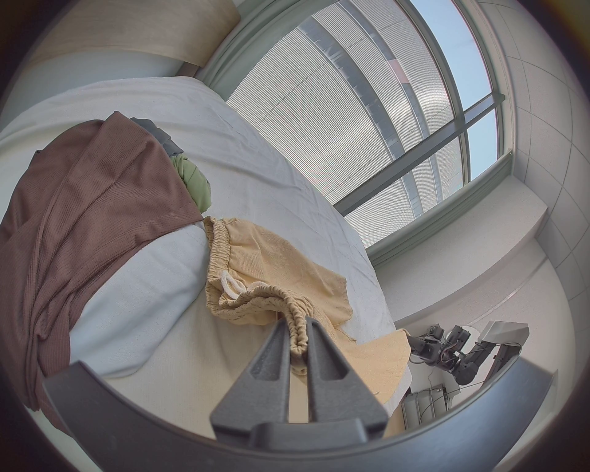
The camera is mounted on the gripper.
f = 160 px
**Question:** Would you say the point at (228, 327) sits under 6 inches away from the camera?
**Answer:** No.

**Question:** In this picture, how far from the camera is the point at (282, 141)? Roughly is fine. Don't use digits.
**Answer:** Forty-three inches.

**Question:** What's the camera's distance to the point at (338, 221)? Roughly is fine. Don't use digits.
**Answer:** Forty-eight inches.

**Question:** I want to know how far the point at (331, 238) is from the camera. Roughly is fine. Don't use digits.
**Answer:** Thirty-two inches.

**Question:** Work out how far the point at (154, 193) is from the camera's viewpoint. Roughly is fine. Don't use digits.
**Answer:** Seven inches.

**Question:** distance from the point at (331, 238) to the point at (282, 141)? Roughly is fine. Don't use digits.
**Answer:** Thirty-two inches.

**Question:** Check whether the distance from the camera to the point at (300, 231) is below 41 inches.
**Answer:** Yes.

